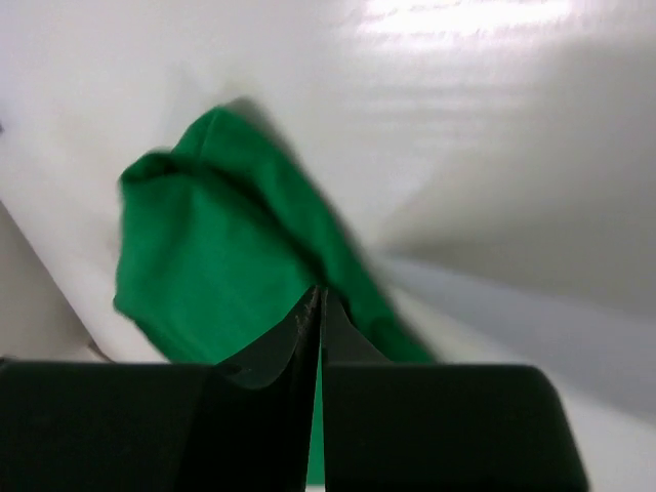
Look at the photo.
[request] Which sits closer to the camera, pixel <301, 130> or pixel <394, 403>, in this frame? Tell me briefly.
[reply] Out of pixel <301, 130> and pixel <394, 403>, closest to the camera is pixel <394, 403>.
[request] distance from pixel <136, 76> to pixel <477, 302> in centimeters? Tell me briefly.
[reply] A string stretched from pixel <136, 76> to pixel <477, 302> would measure 18.6 cm.
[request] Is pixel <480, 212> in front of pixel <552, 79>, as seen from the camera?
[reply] No.
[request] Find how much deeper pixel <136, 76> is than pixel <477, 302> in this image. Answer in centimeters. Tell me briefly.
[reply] The additional distance from the camera to pixel <136, 76>, beyond pixel <477, 302>, is 5.3 cm.
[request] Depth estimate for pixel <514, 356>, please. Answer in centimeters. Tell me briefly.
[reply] Pixel <514, 356> appears at a camera distance of 14.3 cm.
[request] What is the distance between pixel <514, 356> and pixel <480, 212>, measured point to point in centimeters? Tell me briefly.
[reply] The vector from pixel <514, 356> to pixel <480, 212> has a length of 5.7 cm.
